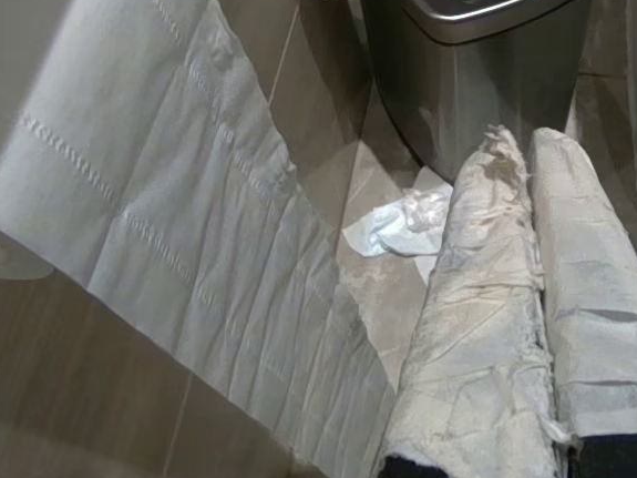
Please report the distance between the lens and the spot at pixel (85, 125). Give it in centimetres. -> Approximately 18.1 centimetres
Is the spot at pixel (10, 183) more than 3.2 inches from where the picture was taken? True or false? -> True
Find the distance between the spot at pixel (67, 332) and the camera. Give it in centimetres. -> Approximately 35.6 centimetres
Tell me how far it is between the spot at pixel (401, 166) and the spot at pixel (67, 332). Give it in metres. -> Approximately 0.549 metres
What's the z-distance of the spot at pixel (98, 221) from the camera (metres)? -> Approximately 0.192 metres
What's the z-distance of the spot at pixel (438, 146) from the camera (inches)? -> Approximately 29.3 inches
